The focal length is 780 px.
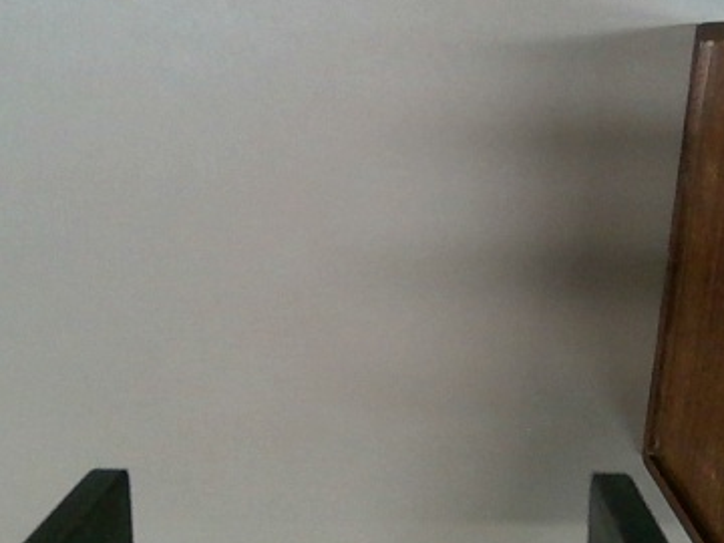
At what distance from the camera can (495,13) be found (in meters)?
0.539

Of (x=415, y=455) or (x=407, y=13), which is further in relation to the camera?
(x=415, y=455)

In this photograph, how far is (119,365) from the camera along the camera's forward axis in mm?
624

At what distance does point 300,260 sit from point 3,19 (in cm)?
27.0

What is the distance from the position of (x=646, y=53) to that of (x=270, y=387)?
1.250 feet

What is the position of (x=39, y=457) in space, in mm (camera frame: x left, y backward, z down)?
(257, -648, 148)

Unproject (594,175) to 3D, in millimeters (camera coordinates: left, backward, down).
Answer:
(-174, -571, -72)

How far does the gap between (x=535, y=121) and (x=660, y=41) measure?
106 millimetres

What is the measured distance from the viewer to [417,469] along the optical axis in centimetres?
64.4

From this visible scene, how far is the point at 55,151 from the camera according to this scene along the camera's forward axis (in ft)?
1.890

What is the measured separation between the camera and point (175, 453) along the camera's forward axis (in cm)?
64.5

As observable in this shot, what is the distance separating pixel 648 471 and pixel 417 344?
21.3 cm

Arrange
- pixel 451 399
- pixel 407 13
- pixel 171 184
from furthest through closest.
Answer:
pixel 451 399 > pixel 171 184 > pixel 407 13

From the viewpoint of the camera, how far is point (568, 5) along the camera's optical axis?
1.758 feet

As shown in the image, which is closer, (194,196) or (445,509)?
(194,196)

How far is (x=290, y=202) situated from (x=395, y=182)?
0.079 m

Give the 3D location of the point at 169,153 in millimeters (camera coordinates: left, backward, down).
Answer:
(140, -574, -87)

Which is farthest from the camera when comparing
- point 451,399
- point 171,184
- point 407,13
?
point 451,399

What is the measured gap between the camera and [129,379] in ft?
2.056

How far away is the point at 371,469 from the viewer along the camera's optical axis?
25.41 inches

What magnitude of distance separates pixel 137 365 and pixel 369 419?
0.186m

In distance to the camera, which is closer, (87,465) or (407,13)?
(407,13)

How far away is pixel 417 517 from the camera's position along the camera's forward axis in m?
0.657
